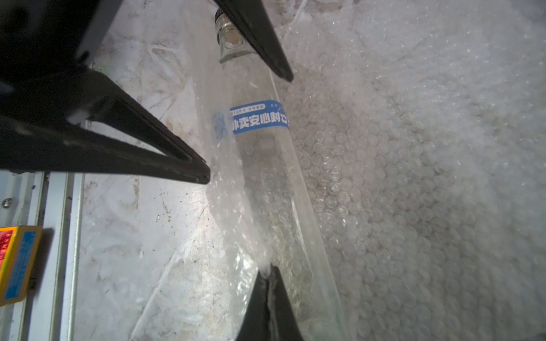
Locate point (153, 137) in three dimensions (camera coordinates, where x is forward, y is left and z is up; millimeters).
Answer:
(107, 65, 16)

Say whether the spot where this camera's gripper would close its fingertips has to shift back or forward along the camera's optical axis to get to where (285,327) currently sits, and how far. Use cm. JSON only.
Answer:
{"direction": "back", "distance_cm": 3.4}

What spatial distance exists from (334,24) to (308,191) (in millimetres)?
188

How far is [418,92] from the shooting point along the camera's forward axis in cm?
18.4

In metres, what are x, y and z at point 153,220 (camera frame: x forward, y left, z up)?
(0.180, 0.108, -0.046)

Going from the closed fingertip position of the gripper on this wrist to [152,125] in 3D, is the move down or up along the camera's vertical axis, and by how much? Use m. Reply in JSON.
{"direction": "up", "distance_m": 0.073}

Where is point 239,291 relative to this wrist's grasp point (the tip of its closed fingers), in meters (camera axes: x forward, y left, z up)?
(0.057, 0.024, -0.041)

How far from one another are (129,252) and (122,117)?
5.13 inches

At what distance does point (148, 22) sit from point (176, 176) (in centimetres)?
28.6

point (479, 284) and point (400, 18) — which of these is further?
point (400, 18)

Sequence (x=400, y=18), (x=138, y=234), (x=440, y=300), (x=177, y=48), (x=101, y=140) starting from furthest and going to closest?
1. (x=177, y=48)
2. (x=400, y=18)
3. (x=138, y=234)
4. (x=440, y=300)
5. (x=101, y=140)

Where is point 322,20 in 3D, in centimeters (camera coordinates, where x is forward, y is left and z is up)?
(22.6, -6.4, 16.3)

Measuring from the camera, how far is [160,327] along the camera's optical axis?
0.153m

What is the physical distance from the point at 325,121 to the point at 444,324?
6.65 inches

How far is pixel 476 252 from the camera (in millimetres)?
142

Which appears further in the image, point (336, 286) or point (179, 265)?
point (179, 265)

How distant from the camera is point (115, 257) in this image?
0.175 m

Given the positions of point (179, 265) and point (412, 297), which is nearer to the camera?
point (412, 297)

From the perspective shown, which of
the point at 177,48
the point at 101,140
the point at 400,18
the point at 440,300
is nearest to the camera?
the point at 101,140

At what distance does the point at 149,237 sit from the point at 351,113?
0.220 metres

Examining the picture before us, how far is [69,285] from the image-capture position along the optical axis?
0.172 meters

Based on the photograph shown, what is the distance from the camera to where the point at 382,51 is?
20.3cm

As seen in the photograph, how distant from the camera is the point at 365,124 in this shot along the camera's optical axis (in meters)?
0.182

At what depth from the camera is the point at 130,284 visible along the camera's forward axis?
166mm

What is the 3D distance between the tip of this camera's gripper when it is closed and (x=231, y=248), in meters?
0.075

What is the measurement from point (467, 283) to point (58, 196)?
37.4 centimetres

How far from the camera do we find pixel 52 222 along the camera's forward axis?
0.634 feet
